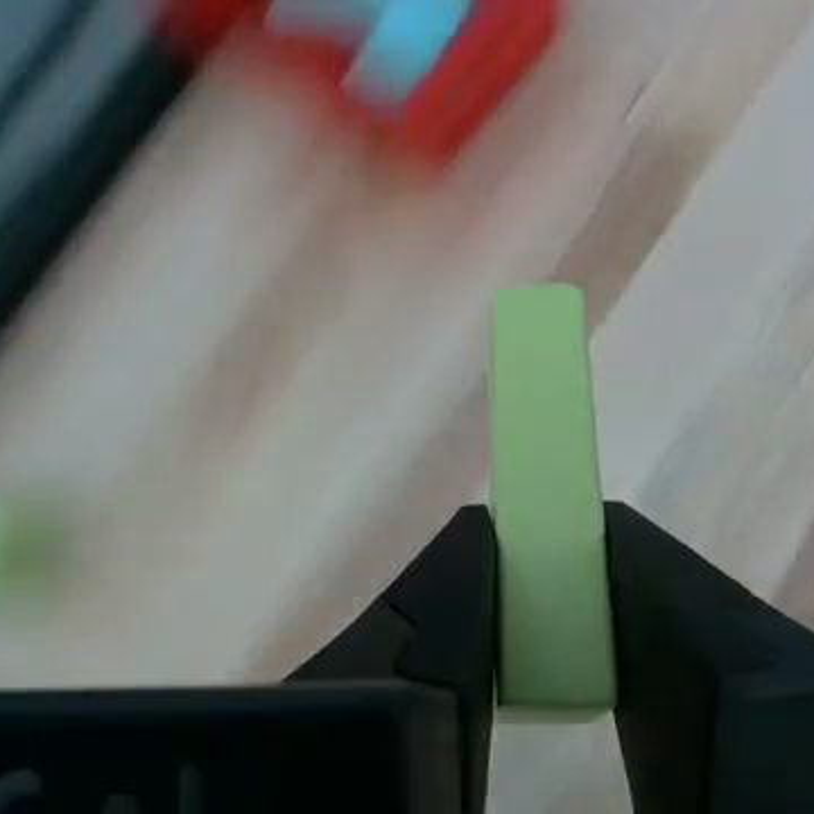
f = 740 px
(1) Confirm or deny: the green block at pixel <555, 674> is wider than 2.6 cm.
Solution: no
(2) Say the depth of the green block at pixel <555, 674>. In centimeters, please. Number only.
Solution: 8.3
